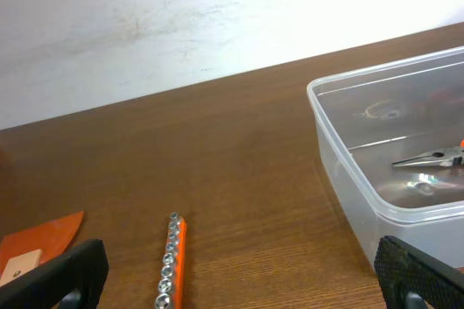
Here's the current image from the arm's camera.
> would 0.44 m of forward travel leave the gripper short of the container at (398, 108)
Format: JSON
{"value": false}
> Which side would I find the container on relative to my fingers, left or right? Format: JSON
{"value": "right"}
